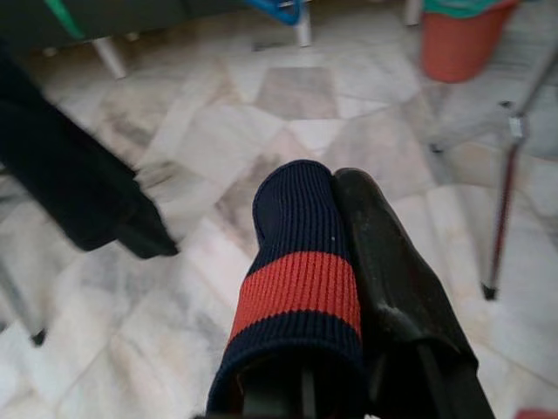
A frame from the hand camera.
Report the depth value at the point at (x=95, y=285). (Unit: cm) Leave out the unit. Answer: 94.8
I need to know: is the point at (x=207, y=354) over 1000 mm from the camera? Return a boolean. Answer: false
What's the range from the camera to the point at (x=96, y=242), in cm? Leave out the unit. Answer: 58.0
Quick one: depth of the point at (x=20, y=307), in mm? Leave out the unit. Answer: 846
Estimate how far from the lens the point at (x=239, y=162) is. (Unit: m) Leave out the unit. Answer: 1.075
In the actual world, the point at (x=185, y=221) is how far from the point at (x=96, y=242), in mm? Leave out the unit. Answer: 423
